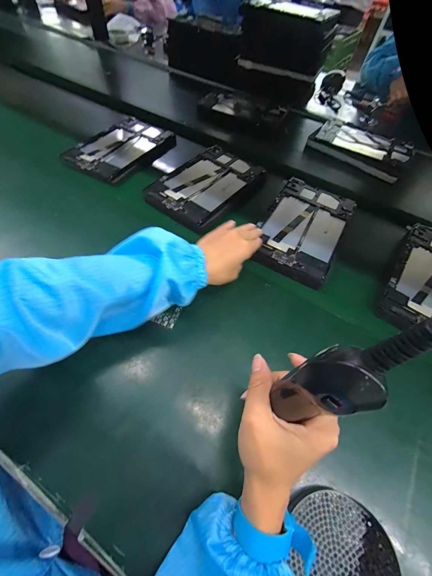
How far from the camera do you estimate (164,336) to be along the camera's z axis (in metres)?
0.374

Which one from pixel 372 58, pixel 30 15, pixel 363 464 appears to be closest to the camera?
pixel 363 464

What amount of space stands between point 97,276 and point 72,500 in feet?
0.791

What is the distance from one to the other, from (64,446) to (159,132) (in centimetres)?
68.3

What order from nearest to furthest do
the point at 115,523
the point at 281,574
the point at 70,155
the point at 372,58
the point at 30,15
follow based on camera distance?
the point at 281,574 → the point at 115,523 → the point at 70,155 → the point at 372,58 → the point at 30,15

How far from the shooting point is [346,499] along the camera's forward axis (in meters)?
0.275

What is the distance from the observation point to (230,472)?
288 mm

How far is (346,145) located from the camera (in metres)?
0.663

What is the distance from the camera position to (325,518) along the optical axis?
0.270 m

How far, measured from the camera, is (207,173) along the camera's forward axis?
1.823 ft

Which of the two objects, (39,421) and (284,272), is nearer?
(39,421)

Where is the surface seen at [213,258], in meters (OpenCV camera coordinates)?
(-0.004, -0.040, 0.346)

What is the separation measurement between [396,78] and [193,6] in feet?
2.648

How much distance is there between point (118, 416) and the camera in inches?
12.85

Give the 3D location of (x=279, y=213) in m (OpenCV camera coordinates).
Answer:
(0.123, -0.146, 0.498)

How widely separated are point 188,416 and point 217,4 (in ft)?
4.801

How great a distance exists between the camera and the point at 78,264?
286mm

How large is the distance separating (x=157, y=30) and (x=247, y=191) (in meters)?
1.212

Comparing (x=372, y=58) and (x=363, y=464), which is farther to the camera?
(x=372, y=58)

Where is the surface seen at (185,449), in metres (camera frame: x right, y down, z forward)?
(-0.037, 0.195, 0.308)

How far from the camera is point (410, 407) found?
341mm

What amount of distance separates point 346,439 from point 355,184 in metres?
0.566

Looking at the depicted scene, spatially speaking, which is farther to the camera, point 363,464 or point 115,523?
point 363,464
